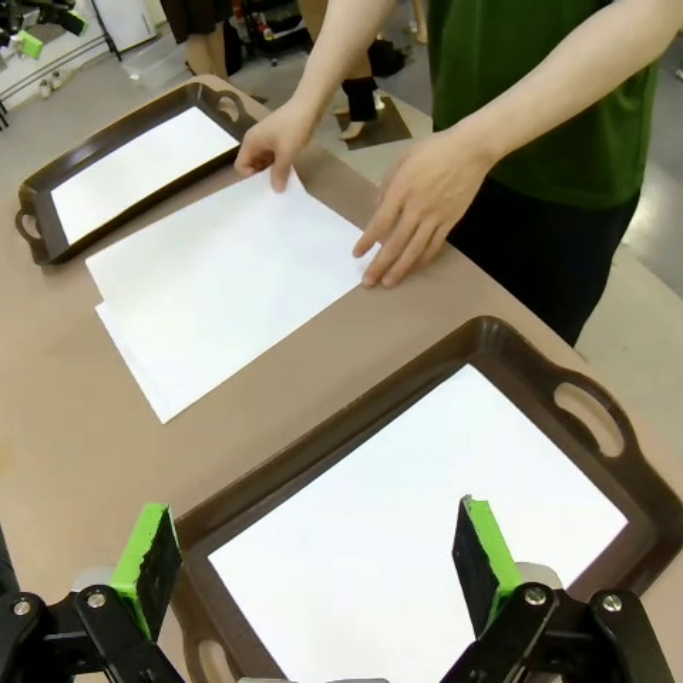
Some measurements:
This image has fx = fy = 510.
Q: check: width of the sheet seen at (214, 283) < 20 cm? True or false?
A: False.
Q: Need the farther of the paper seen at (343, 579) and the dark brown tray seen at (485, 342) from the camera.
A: dark brown tray
